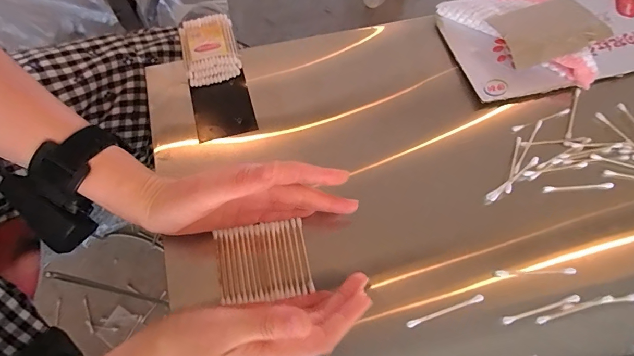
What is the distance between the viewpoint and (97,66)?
0.396 meters

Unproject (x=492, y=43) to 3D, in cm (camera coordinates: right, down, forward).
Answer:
(20.9, -16.0, 43.4)

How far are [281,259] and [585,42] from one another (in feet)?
1.296

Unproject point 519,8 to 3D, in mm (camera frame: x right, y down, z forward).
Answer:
(242, -203, 436)

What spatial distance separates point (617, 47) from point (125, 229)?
3.019ft

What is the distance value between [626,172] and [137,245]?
852mm

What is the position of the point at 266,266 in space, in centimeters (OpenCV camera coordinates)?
(-4.3, 7.6, 31.5)

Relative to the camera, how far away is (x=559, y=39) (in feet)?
1.305

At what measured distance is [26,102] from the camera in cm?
25.5

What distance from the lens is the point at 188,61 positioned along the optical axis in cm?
39.6

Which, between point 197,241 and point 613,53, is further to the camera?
point 613,53

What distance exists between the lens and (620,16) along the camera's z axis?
18.60 inches

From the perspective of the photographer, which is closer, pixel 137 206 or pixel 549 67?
pixel 137 206

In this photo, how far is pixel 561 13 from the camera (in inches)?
16.43

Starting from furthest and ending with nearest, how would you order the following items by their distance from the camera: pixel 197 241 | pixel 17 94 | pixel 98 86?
pixel 98 86 → pixel 197 241 → pixel 17 94

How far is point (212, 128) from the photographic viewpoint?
0.372 m

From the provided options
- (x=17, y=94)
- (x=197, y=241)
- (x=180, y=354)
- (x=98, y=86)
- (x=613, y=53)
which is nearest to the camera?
(x=180, y=354)

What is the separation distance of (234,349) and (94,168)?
0.163 meters

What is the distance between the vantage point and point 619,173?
0.372 meters

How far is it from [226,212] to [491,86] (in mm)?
313

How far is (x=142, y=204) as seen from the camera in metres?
0.265

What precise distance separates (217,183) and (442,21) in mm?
355

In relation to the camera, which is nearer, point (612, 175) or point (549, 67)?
point (612, 175)
